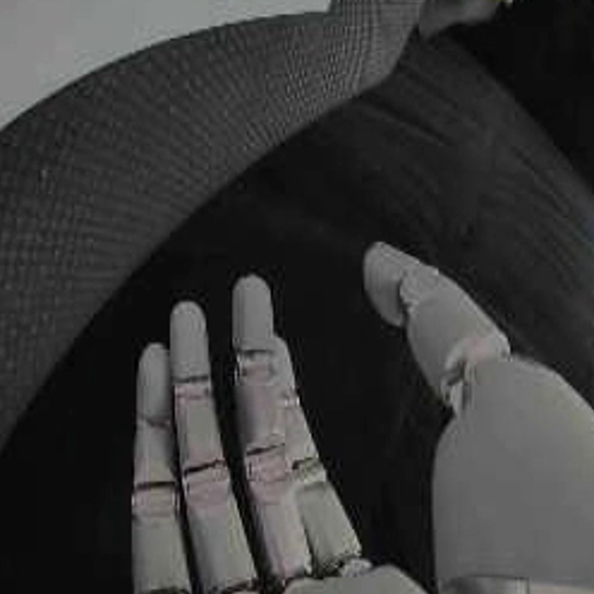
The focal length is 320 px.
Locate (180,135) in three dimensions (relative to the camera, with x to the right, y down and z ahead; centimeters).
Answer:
(-9.9, -10.9, 26.1)

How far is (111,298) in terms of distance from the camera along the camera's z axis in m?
0.276

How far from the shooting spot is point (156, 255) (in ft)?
1.033

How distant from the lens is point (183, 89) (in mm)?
233

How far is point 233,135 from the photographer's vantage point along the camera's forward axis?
1.087 ft

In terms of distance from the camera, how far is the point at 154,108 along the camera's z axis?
8.59 inches

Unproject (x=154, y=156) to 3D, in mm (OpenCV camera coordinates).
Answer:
(-114, -91, 245)

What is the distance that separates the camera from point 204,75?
0.244 m

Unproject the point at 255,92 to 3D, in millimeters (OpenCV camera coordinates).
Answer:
(-48, -168, 318)

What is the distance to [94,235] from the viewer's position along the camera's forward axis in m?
0.224

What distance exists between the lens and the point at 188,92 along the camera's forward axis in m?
0.239

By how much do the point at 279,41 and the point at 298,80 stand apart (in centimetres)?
8.1

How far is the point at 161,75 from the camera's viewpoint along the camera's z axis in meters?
0.206
